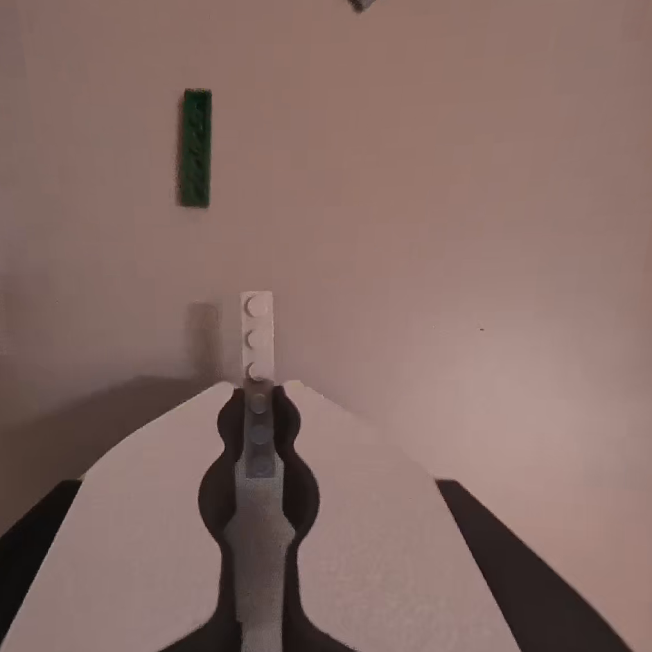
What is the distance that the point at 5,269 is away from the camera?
0.545 feet

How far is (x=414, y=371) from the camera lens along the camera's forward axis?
182 mm

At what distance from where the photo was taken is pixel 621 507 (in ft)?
0.61

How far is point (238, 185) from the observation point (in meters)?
0.18

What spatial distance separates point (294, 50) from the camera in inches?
7.30

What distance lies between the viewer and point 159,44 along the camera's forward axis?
0.18 metres

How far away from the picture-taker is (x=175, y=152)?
0.18 m

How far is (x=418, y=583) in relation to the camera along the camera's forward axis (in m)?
0.07
